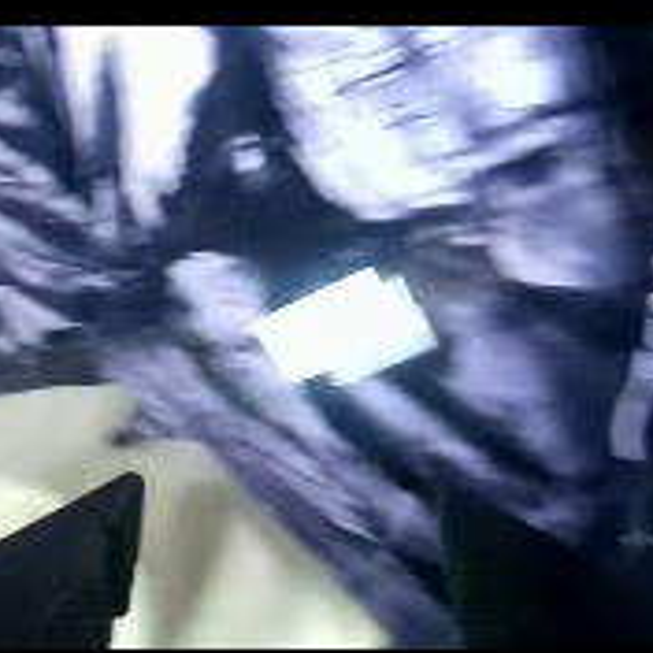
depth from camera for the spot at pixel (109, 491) about 144 millimetres
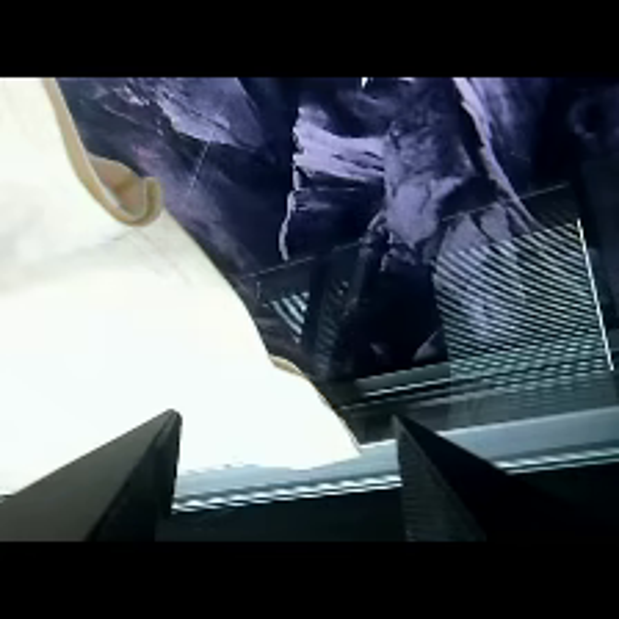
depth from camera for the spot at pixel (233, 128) about 210 millimetres
